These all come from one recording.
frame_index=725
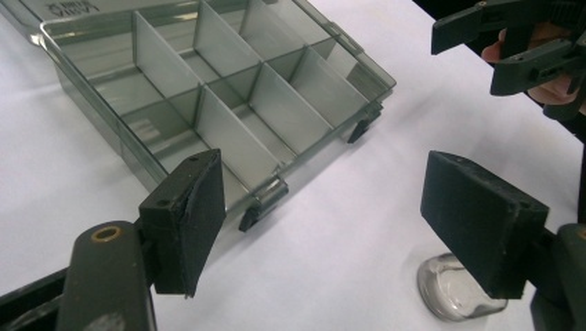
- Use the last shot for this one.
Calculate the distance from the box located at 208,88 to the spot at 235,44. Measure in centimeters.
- 5.9cm.
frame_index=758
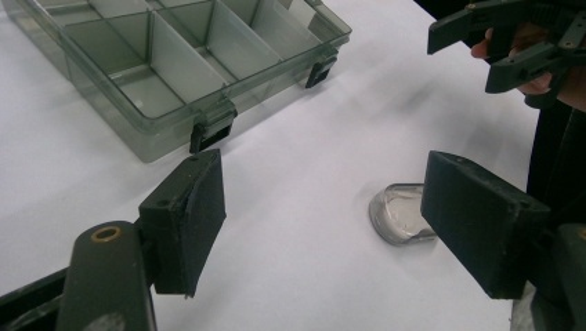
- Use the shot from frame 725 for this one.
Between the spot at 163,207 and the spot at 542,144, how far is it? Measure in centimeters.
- 47.6cm.
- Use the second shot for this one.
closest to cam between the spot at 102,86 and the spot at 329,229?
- The spot at 102,86.
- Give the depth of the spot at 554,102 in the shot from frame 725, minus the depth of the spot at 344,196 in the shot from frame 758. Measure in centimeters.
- 4.5cm.
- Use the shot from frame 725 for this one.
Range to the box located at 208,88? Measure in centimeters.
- 16.1cm.
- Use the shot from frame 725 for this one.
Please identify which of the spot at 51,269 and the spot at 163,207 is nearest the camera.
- The spot at 163,207.
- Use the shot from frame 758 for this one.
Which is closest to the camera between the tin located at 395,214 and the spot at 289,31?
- The tin located at 395,214.
